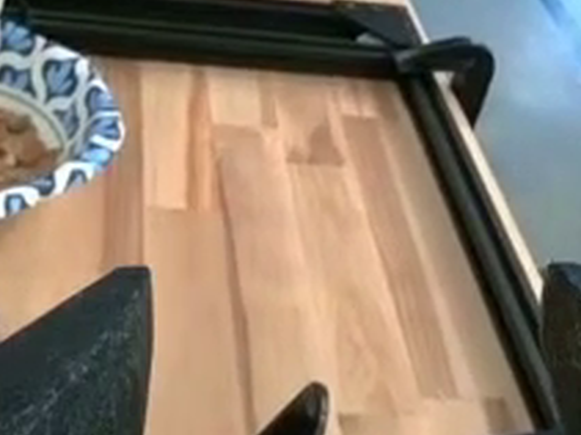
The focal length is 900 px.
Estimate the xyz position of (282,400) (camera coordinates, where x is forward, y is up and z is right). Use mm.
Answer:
(424, -84, -4)

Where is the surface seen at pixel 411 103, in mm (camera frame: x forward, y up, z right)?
(637, 82, 86)

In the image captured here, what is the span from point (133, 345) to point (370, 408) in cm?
34.9

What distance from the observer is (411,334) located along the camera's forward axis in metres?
0.471

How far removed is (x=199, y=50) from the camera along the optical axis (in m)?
0.624

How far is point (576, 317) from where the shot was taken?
0.097 m

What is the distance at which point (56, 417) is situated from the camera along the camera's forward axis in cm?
7.3

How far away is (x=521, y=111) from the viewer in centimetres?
230.3

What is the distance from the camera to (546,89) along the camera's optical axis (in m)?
2.403

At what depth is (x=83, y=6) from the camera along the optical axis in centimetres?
63.7

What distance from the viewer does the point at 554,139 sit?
2.227m

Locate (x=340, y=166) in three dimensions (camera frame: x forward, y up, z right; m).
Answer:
(0.567, 0.033, 0.031)

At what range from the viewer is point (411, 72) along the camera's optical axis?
64.1 cm
